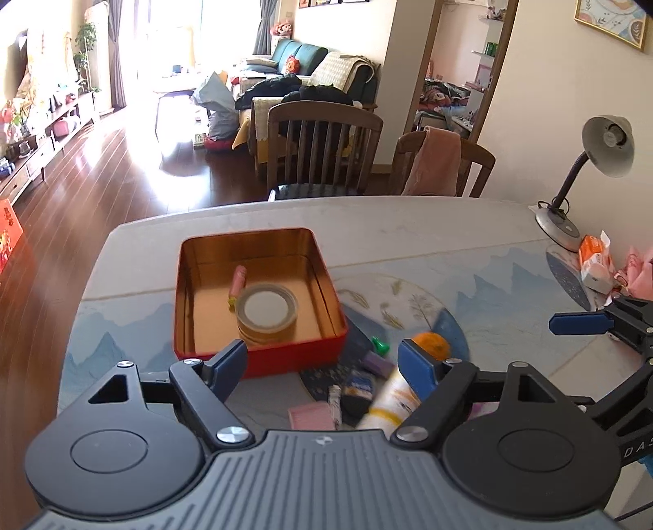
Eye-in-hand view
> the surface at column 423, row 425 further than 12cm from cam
No
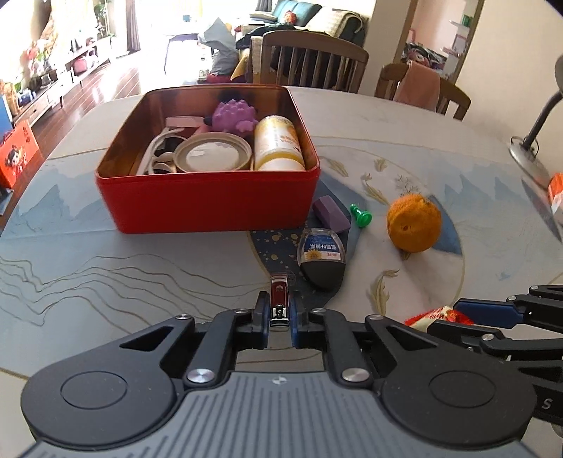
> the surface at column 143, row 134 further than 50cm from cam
No
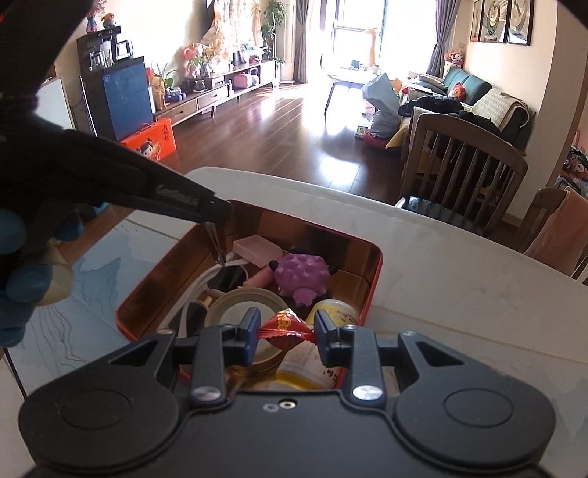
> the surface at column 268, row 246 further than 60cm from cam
No
